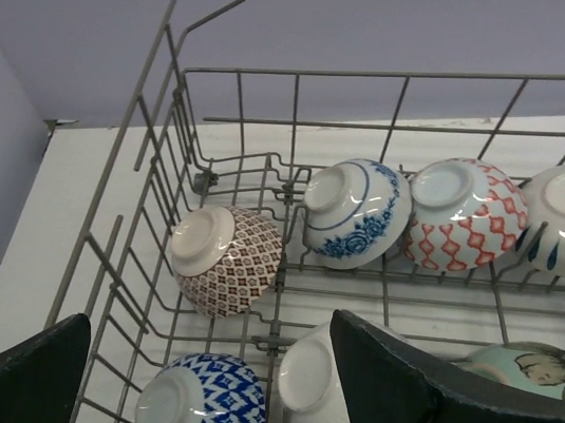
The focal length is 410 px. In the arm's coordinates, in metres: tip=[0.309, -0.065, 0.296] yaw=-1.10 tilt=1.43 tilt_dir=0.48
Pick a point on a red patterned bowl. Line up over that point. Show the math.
Red patterned bowl: at (465, 216)
Where the gripper would land: (242, 419)
Offset right in the image ≈ 0.198 m
Offset up in the image ≈ 0.158 m
Image right, in the arm's axes = (cos(yaw), sin(yaw)) = (cos(-1.10), sin(-1.10)) = (0.454, -0.891)
Image up, in the arm's axes = (-sin(yaw), cos(yaw)) = (0.891, 0.454)
Move = offset right × image right + offset up × image up = 0.198 × (0.454, -0.891) + 0.158 × (0.891, 0.454) = (0.231, -0.105) m
New position = tip + move = (0.309, -0.065) + (0.231, -0.105) = (0.540, -0.170) m
Length of the move = √(0.231² + (-0.105)²) = 0.254 m
Lined up already (within 0.02 m)? 0.254 ≥ 0.02, so no
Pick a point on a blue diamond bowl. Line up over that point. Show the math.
Blue diamond bowl: at (206, 422)
Where the gripper would land: (242, 419)
Offset right in the image ≈ -0.025 m
Offset up in the image ≈ -0.003 m
Image right, in the arm's axes = (cos(yaw), sin(yaw)) = (cos(-1.10), sin(-1.10)) = (0.454, -0.891)
Image up, in the arm's axes = (-sin(yaw), cos(yaw)) = (0.891, 0.454)
Move = offset right × image right + offset up × image up = -0.025 × (0.454, -0.891) + (-0.003) × (0.891, 0.454) = (-0.014, 0.021) m
New position = tip + move = (0.309, -0.065) + (-0.014, 0.021) = (0.295, -0.044) m
Length of the move = √((-0.014)² + 0.021²) = 0.025 m
Lined up already (within 0.02 m)? 0.025 ≥ 0.02, so no
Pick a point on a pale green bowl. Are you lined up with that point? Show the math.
Pale green bowl: at (523, 366)
Where the gripper would land: (242, 419)
Offset right in the image ≈ 0.204 m
Offset up in the image ≈ 0.030 m
Image right, in the arm's axes = (cos(yaw), sin(yaw)) = (cos(-1.10), sin(-1.10)) = (0.454, -0.891)
Image up, in the arm's axes = (-sin(yaw), cos(yaw)) = (0.891, 0.454)
Move = offset right × image right + offset up × image up = 0.204 × (0.454, -0.891) + 0.030 × (0.891, 0.454) = (0.119, -0.168) m
New position = tip + move = (0.309, -0.065) + (0.119, -0.168) = (0.428, -0.233) m
Length of the move = √(0.119² + (-0.168)²) = 0.206 m
Lined up (within 0.02 m)? 0.206 ≥ 0.02, so no
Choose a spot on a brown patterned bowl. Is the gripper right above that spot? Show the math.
Brown patterned bowl: at (227, 258)
Where the gripper would land: (242, 419)
Offset right in the image ≈ -0.010 m
Offset up in the image ≈ 0.132 m
Image right, in the arm's axes = (cos(yaw), sin(yaw)) = (cos(-1.10), sin(-1.10)) = (0.454, -0.891)
Image up, in the arm's axes = (-sin(yaw), cos(yaw)) = (0.891, 0.454)
Move = offset right × image right + offset up × image up = -0.010 × (0.454, -0.891) + 0.132 × (0.891, 0.454) = (0.113, 0.069) m
New position = tip + move = (0.309, -0.065) + (0.113, 0.069) = (0.422, 0.004) m
Length of the move = √(0.113² + 0.069²) = 0.132 m
Lined up (within 0.02 m)? 0.132 ≥ 0.02, so no
